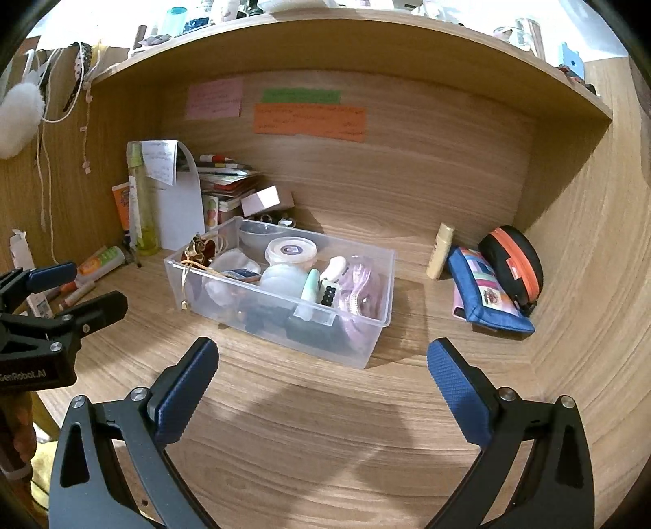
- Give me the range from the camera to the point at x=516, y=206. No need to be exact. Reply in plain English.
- The camera is separated from the point at x=516, y=206 by 0.36 meters.
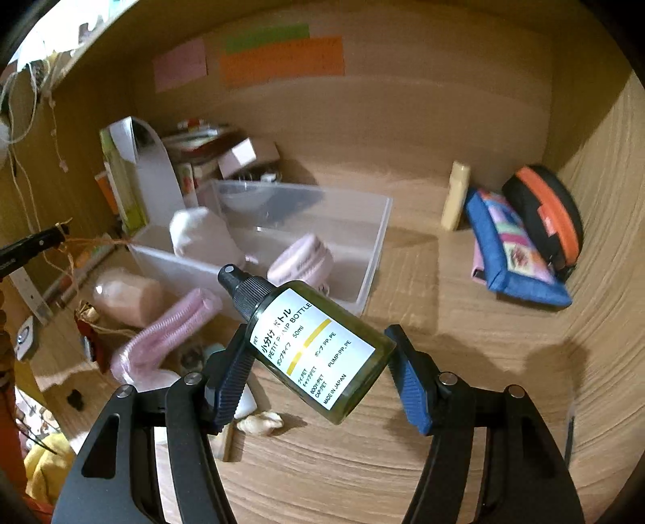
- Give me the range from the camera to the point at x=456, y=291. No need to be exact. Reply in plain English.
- The camera is separated from the point at x=456, y=291 by 0.25 meters.
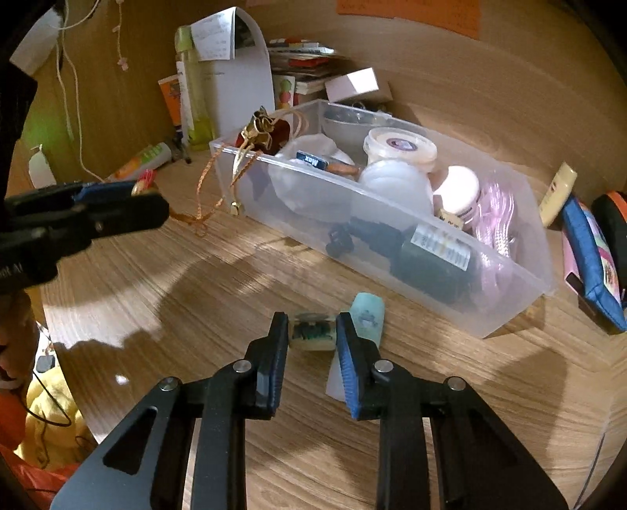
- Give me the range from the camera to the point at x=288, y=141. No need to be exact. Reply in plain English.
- The camera is separated from the point at x=288, y=141 by 0.20 meters.
